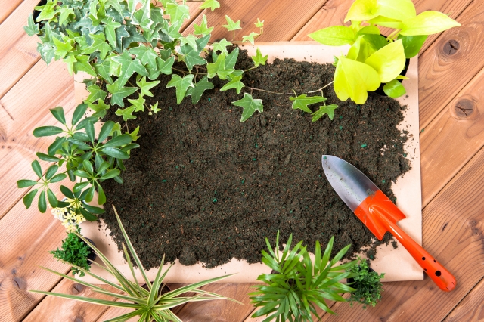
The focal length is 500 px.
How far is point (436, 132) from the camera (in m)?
0.850
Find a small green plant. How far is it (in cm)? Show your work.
Pixel: (299, 282)
Edge pixels: (252, 302), (355, 261)
Span in the image = sqrt((355 - 252)**2 + (302 - 261)**2) = 111 px
True span ~ 15.7 cm
Depth = focal length * true span / span in the image = 500 * 15.7 / 111 = 70.7 cm
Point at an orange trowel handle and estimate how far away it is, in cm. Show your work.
Pixel: (419, 254)
Edge pixels: (371, 205), (453, 289)
Span in the image = sqrt((453 - 371)**2 + (289 - 205)**2) = 117 px
True span ~ 18.4 cm
Depth = focal length * true span / span in the image = 500 * 18.4 / 117 = 78.6 cm
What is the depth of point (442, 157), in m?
0.849
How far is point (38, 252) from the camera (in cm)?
87.1
